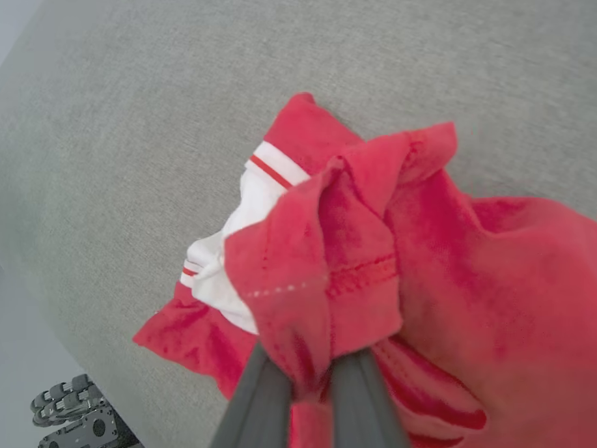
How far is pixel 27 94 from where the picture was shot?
13.16 inches

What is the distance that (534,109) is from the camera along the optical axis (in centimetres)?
16.5

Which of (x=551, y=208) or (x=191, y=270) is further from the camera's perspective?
(x=191, y=270)

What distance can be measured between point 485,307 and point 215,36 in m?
0.262

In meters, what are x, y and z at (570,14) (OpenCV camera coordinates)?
(0.155, -0.120, 0.173)

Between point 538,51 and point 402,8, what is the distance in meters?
0.086

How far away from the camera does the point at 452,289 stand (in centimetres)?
13.0

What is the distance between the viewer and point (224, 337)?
186 millimetres

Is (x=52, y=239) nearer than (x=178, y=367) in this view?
No

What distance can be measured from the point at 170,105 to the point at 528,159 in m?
0.245

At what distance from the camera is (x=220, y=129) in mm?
230

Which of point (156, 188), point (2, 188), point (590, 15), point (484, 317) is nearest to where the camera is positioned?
point (484, 317)

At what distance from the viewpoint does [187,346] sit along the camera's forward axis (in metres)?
0.188

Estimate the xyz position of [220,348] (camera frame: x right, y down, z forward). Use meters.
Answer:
(-0.044, 0.070, 0.184)

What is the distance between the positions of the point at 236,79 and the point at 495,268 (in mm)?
206

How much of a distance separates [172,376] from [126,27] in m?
0.311

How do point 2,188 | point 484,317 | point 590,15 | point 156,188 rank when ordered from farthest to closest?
point 2,188 → point 156,188 → point 590,15 → point 484,317

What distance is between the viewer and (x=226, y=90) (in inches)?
9.26

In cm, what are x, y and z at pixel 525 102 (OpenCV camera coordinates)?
(12.2, -6.5, 16.7)

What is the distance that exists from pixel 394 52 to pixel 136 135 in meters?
0.205

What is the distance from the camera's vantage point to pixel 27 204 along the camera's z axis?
314mm

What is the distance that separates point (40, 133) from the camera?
0.316 m

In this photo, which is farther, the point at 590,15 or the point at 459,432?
the point at 590,15
